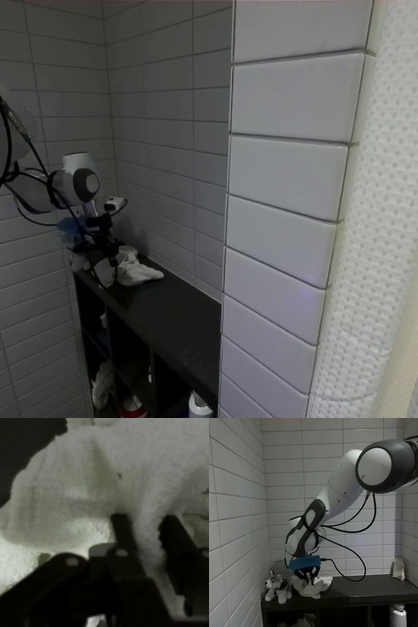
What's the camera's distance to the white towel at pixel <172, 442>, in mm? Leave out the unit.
154
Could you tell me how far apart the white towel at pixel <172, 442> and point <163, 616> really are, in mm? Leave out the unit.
90
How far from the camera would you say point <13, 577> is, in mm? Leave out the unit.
194
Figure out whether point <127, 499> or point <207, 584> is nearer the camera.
point <207, 584>
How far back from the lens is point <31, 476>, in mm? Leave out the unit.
158
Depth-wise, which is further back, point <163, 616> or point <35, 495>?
point <35, 495>
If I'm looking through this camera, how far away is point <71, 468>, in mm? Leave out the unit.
156
